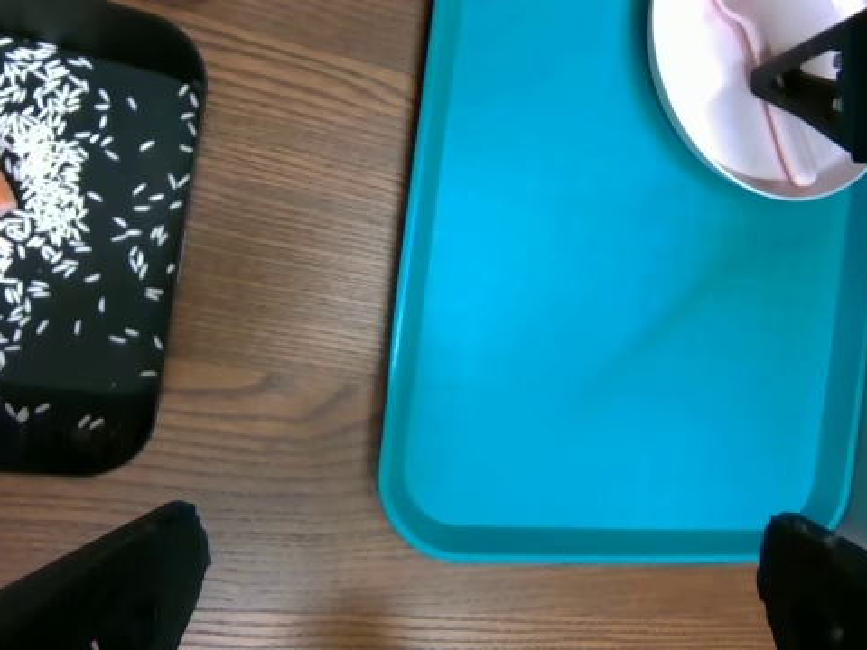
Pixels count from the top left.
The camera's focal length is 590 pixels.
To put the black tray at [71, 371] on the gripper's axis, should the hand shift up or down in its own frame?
down

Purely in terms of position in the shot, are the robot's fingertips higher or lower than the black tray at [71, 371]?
lower

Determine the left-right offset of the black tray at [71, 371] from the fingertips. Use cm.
left 18.5 cm

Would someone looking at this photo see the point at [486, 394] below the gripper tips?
no

